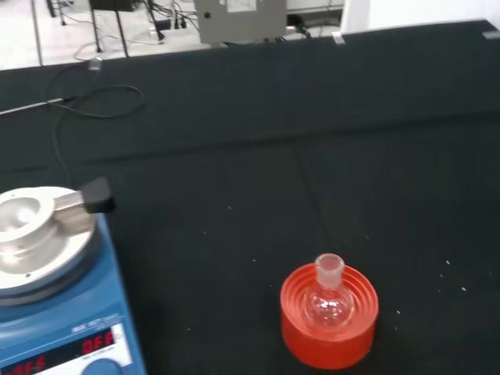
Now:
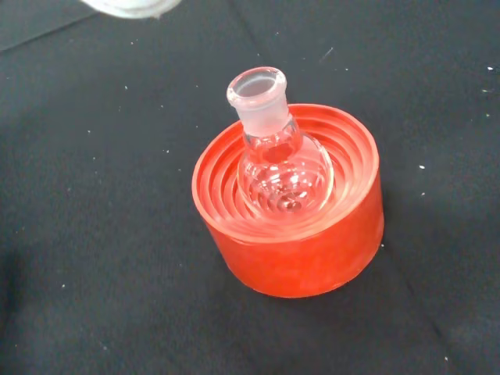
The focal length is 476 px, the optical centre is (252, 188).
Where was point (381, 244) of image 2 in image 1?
[369, 350]
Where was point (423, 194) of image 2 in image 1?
[396, 327]
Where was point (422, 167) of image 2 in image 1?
[398, 312]
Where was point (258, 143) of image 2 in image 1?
[322, 288]
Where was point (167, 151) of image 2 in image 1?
[254, 258]
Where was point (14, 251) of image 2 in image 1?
[158, 299]
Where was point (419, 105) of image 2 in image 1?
[404, 273]
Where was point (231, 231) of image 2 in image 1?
[300, 328]
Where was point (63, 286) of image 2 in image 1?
[189, 329]
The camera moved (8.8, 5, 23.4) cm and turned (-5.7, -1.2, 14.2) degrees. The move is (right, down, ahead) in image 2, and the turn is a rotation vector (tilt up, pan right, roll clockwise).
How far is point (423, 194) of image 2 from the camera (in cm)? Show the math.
In image 1: (396, 327)
Lens distortion: small
Without the rotation = (396, 327) rotated by (5.7, 1.2, -14.2) degrees = (428, 238)
Disparity in y = 238 − 194 = 44 px
Pixels from centre = 238 − 188 = 50 px
Depth = (focal length × move down − pixels from centre × move ahead) / disparity = (476 × 5 − 50 × 23.4) / 44 = (2380 − 1170) / 44 = 1210 / 44 = 27.5 cm
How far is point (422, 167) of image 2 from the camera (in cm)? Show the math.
In image 1: (398, 312)
Lens distortion: small
Without the rotation = (398, 312) rotated by (5.7, 1.2, -14.2) degrees = (426, 224)
Disparity in y = 224 − 167 = 57 px
Pixels from centre = 224 − 188 = 36 px
Depth = (focal length × move down − pixels from centre × move ahead) / disparity = (476 × 5 − 36 × 23.4) / 57 = (2380 − 842.4) / 57 = 1537.6 / 57 = 27.0 cm
